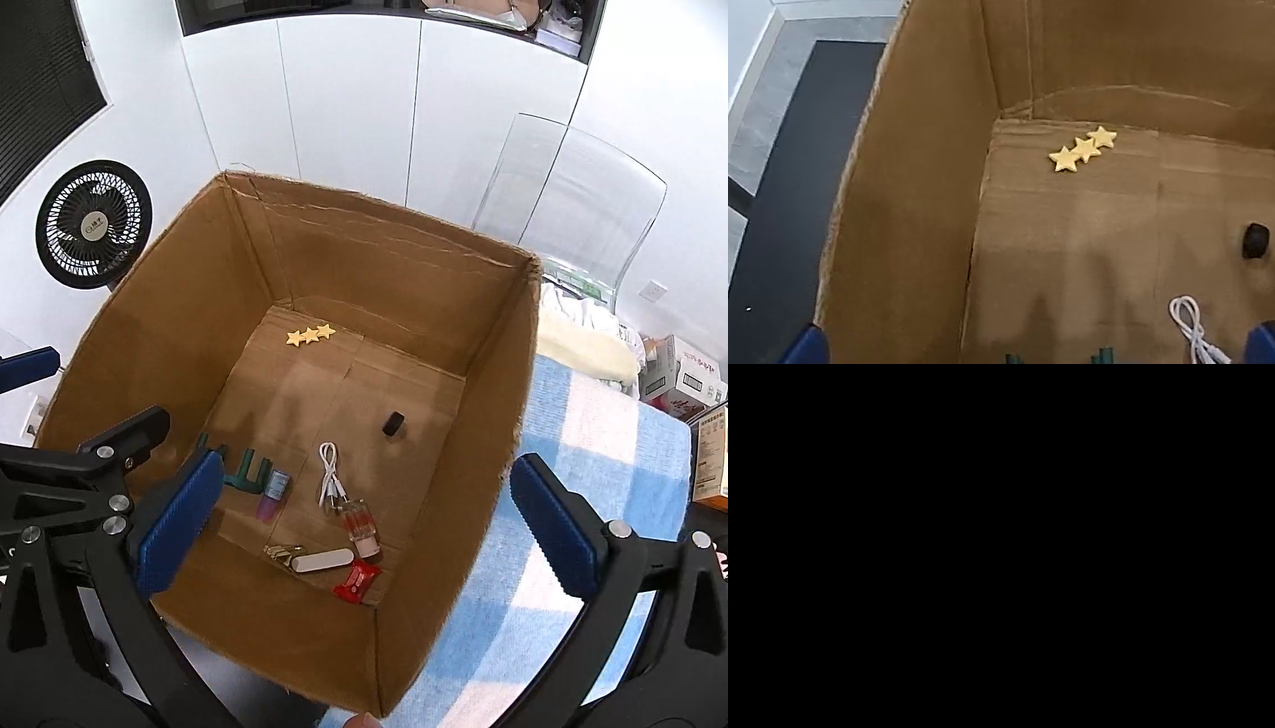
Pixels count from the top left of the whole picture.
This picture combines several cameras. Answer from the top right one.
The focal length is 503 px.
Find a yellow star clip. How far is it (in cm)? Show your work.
Pixel: (1084, 148)
Edge pixels: (1055, 168), (1112, 131)
Span in the image = sqrt((1112 - 1055)^2 + (168 - 131)^2) = 68 px
True span: about 5.3 cm
Depth = focal length * true span / span in the image = 503 * 5.3 / 68 = 39.2 cm
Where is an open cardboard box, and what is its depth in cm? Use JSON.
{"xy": [904, 227], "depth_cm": 19.9}
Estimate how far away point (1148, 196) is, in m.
0.358
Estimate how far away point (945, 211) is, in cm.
26.0
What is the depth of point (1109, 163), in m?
0.369
